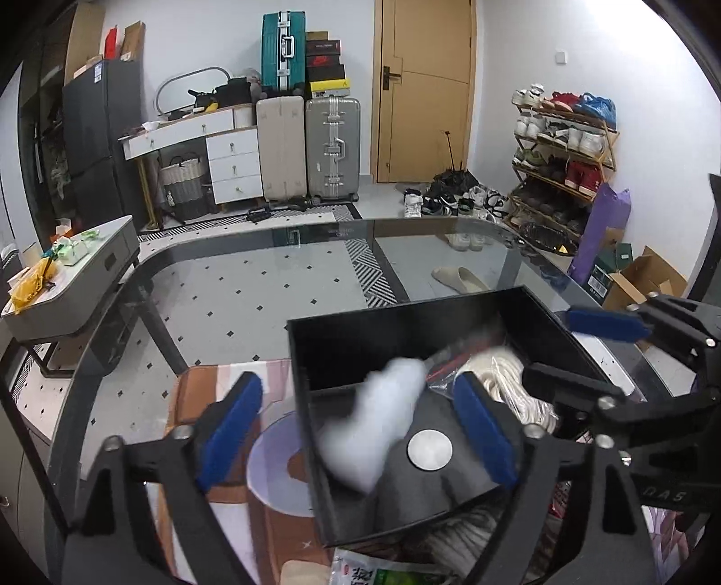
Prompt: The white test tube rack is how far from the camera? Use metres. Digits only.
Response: no white test tube rack visible

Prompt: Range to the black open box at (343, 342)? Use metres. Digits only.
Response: 0.169

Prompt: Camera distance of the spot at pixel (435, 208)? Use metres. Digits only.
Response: 1.546

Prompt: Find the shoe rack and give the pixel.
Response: (563, 157)

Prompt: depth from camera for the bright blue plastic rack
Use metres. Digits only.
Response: not found

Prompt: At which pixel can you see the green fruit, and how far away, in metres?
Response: not found

